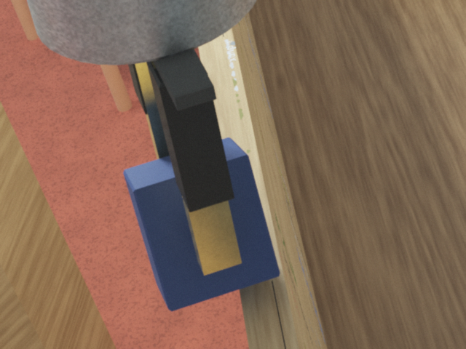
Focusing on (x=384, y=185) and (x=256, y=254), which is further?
(x=384, y=185)

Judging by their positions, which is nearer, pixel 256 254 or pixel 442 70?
pixel 256 254

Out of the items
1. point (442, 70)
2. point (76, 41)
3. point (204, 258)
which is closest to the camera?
point (76, 41)

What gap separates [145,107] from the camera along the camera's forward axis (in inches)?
20.48

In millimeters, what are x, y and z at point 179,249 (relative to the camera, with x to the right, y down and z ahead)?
(-21, 30, 509)

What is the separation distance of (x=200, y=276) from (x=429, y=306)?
336mm

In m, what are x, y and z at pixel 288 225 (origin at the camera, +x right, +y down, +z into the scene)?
(0.032, 0.029, 0.740)

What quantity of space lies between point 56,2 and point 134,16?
1.10 inches

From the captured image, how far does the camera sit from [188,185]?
0.457m

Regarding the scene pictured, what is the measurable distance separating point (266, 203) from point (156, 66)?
0.519 feet

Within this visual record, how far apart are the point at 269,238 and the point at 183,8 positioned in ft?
0.420

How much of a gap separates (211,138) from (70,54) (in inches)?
2.26

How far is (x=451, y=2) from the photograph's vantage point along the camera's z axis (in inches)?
41.91

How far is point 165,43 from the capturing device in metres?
0.428

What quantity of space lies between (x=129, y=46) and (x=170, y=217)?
0.099 meters

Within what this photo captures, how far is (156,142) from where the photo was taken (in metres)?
0.530

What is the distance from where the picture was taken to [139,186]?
0.502m

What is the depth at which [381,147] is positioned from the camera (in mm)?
946

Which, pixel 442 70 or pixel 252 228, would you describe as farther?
pixel 442 70

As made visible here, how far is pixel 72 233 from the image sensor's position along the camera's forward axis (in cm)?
210.8

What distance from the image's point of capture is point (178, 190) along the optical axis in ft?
1.651

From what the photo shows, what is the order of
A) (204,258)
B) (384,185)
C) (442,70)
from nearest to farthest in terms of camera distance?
(204,258) → (384,185) → (442,70)

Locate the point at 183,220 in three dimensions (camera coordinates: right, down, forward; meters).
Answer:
(-0.020, 0.018, 0.507)
